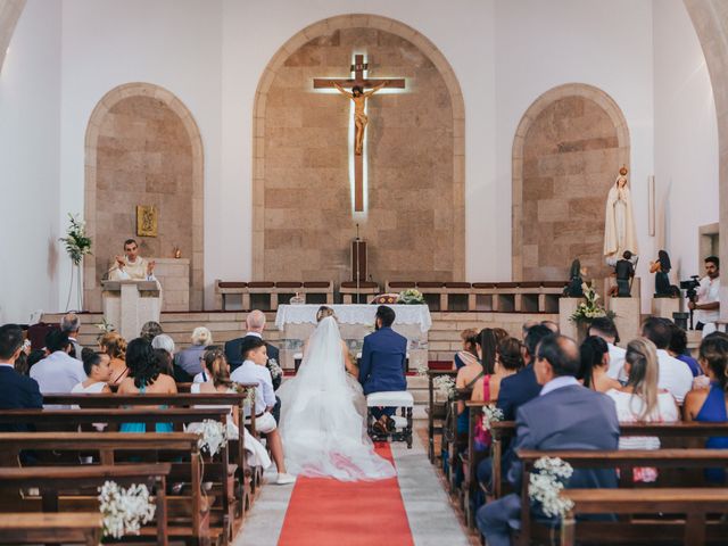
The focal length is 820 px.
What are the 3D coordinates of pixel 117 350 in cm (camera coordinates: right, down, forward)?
(-170, 54, 569)

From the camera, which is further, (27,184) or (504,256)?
(504,256)

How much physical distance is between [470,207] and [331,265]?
2787mm

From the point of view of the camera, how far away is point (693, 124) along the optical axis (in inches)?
478

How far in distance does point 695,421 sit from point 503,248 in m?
11.1

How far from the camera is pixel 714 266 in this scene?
9.84 meters

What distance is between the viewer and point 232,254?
15.0 metres

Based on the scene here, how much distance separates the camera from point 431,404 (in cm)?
704

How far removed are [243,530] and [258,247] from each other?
10.6m

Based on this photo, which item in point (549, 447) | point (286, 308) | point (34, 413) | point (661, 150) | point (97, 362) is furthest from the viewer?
point (661, 150)

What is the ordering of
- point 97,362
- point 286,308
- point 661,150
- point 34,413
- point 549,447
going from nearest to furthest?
point 549,447 → point 34,413 → point 97,362 → point 286,308 → point 661,150

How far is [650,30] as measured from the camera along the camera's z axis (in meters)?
14.1

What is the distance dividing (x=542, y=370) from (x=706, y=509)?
2.63 feet

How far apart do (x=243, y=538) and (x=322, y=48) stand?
1224 cm

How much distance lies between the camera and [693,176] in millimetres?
12125

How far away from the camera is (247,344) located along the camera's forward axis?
5727mm

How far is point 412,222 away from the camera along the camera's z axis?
1539 centimetres

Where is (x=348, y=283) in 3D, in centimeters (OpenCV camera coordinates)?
(-27, 19, 1448)

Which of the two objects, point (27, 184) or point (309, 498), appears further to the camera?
point (27, 184)

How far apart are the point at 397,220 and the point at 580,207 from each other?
333 centimetres

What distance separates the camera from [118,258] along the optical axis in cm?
1168

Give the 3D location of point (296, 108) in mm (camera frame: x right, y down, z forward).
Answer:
(-1268, -3080, 15414)

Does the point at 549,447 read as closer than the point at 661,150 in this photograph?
Yes
